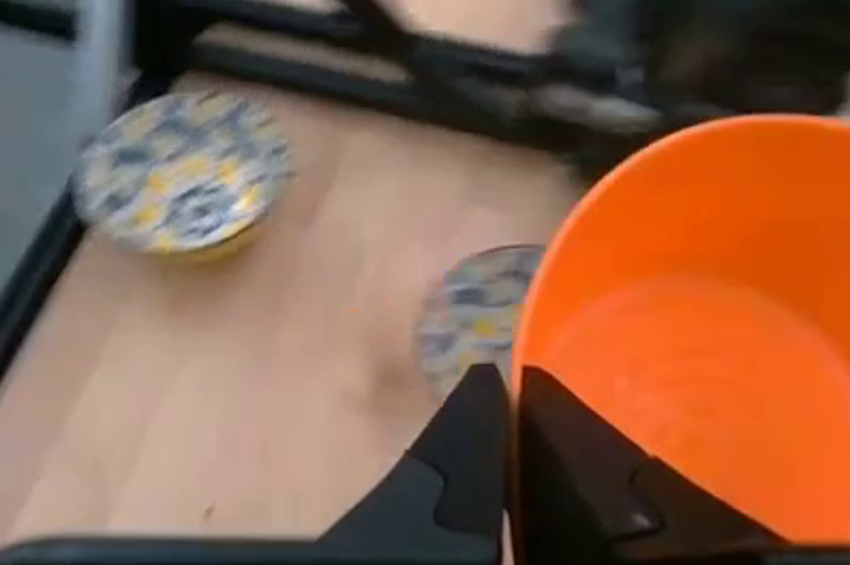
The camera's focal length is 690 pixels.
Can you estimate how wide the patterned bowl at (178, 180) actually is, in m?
0.129m.

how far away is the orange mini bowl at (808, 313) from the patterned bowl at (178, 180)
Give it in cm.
40.6cm.

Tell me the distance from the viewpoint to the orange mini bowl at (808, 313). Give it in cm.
15.6cm.

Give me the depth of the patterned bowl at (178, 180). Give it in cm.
45.9cm.

